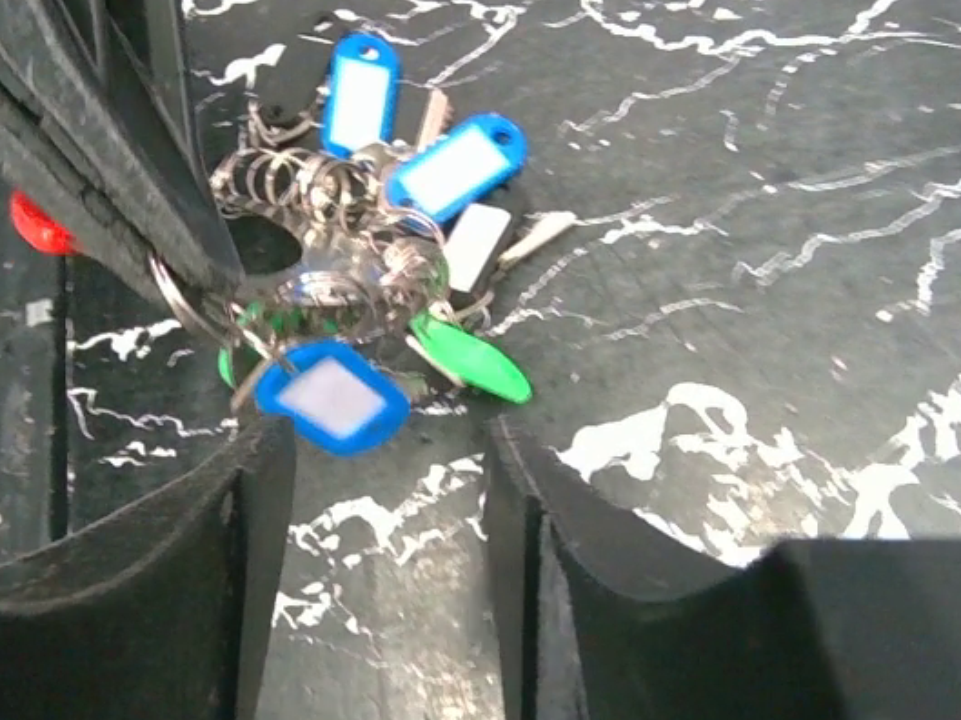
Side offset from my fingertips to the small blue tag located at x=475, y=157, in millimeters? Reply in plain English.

Taken left-right from the claw, the small blue tag located at x=475, y=157 is located 23 mm to the right.

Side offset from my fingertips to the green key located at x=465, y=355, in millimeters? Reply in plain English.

Taken left-right from the claw, the green key located at x=465, y=355 is located 19 mm to the right.

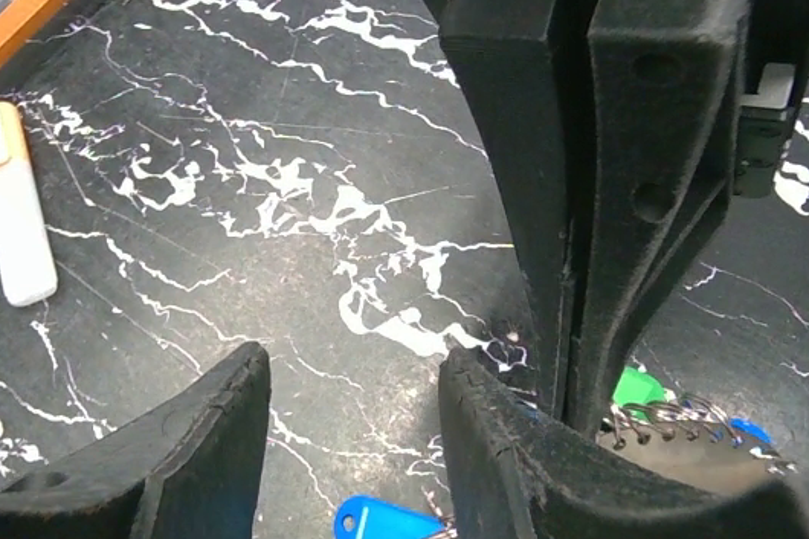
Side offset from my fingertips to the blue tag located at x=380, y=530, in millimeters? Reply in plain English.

Taken left-right from the claw, the blue tag located at x=380, y=530 is located 9 mm to the right.

